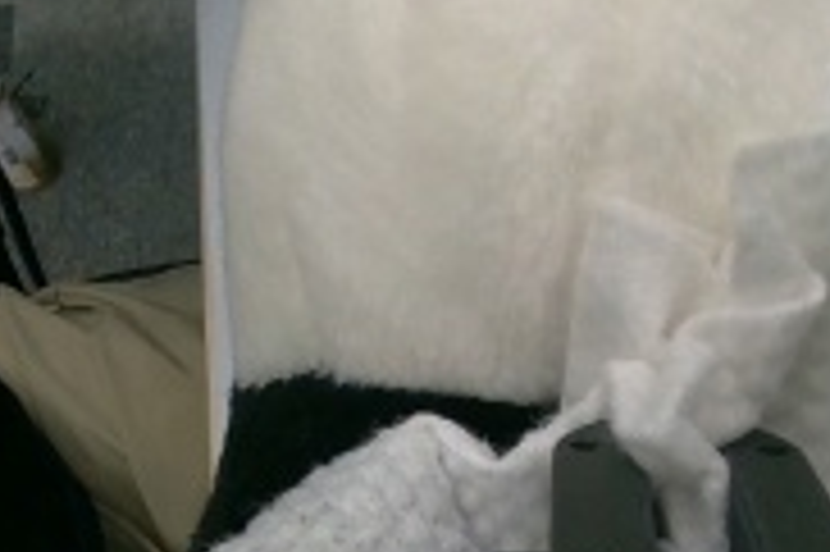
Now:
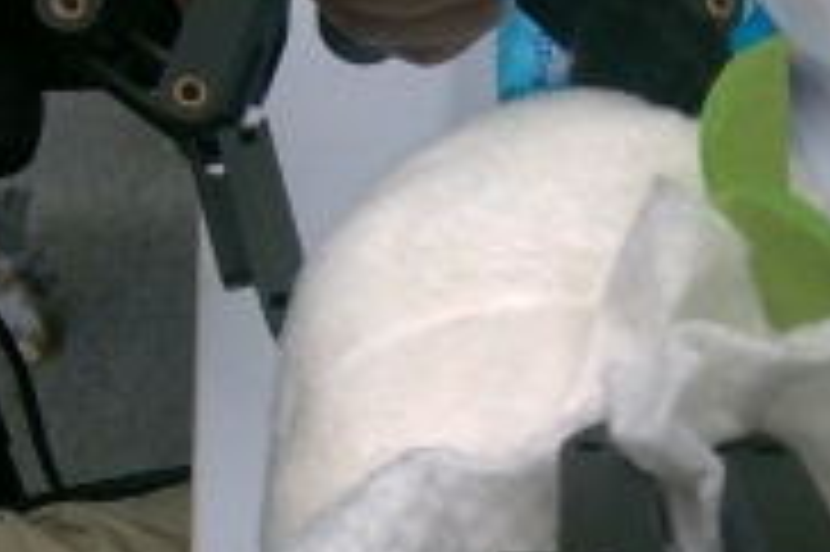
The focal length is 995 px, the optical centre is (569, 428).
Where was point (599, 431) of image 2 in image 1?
moved
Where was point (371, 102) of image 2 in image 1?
out of view
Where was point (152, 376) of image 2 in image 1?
[157, 202]
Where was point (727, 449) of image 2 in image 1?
moved
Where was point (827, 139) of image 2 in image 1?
out of view
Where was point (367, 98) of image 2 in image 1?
out of view
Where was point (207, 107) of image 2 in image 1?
moved
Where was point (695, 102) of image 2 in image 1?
out of view
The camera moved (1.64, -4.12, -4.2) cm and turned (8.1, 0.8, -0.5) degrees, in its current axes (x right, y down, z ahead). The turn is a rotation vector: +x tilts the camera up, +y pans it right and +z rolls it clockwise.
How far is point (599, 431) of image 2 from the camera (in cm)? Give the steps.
Match in image 1: it moved, so can't triangulate
Depth by eye ≈ 11.3 cm
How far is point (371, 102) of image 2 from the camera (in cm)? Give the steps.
Match in image 1: out of view, so can't triangulate
Depth by eye ≈ 48.1 cm
